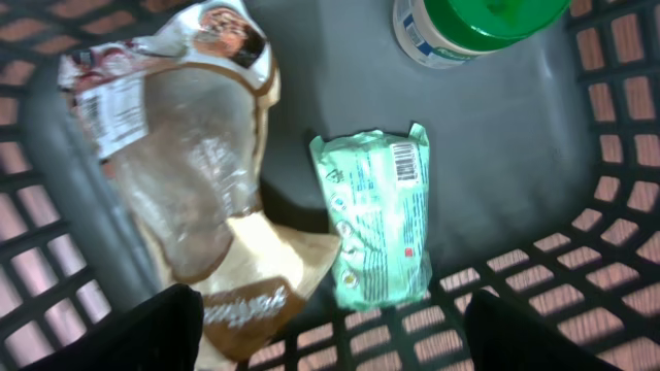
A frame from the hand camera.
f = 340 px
Is the white barcode label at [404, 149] farther from the gripper's fingertips than 29 cm, taking the shortest straight path?
(A) Yes (B) No
(B) No
Does the green-and-white packet lie more than 9 cm away from the gripper's fingertips in a direct line?
(A) Yes (B) No
(A) Yes
